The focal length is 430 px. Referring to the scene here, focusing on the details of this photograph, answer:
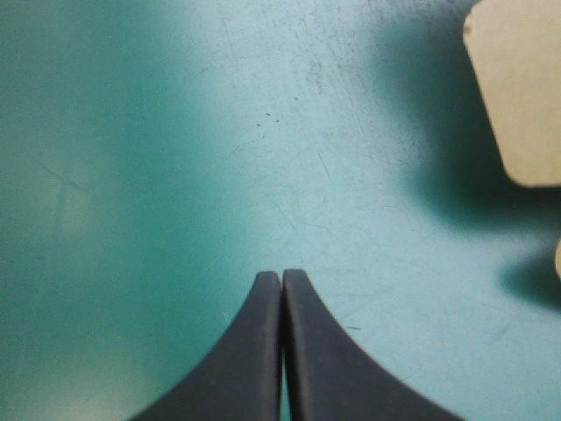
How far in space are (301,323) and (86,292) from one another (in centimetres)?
27.5

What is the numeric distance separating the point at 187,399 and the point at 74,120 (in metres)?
0.37

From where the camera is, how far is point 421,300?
0.31 meters

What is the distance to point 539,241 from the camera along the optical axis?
32.2 cm

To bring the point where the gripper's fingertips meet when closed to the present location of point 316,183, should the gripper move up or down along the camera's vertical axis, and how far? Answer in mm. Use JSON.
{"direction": "up", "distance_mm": 36}

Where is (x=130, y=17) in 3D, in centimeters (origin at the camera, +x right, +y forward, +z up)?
(-14.6, 43.3, 16.9)

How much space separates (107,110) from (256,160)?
0.14m

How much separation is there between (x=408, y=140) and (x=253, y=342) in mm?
311

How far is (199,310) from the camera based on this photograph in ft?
1.01

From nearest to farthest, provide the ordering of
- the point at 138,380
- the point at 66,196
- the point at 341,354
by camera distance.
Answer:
1. the point at 341,354
2. the point at 138,380
3. the point at 66,196

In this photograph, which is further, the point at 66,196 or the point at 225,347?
the point at 66,196

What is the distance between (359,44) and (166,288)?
10.93 inches

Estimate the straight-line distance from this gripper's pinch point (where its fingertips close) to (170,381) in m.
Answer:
0.21

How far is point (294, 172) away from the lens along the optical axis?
35.4cm

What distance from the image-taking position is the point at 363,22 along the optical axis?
1.381 feet

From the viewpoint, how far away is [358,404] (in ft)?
0.20

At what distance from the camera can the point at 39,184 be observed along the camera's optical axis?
1.170 ft

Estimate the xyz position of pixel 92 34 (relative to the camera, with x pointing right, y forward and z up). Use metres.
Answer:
(-0.179, 0.425, 0.150)

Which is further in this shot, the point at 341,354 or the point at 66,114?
the point at 66,114

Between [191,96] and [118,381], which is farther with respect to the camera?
[191,96]

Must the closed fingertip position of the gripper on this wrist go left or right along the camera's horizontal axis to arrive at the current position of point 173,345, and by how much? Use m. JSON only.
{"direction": "left", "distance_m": 0.073}

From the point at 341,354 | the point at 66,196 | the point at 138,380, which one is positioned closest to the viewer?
the point at 341,354

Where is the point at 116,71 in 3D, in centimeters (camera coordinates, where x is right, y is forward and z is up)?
(-14.9, 40.5, 10.9)

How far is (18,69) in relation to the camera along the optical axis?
1.341 ft

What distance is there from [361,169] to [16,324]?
280 mm

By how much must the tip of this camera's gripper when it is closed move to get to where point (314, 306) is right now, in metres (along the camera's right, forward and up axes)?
(0.006, -0.025, 0.006)

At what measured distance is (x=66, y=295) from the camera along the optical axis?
1.041 feet
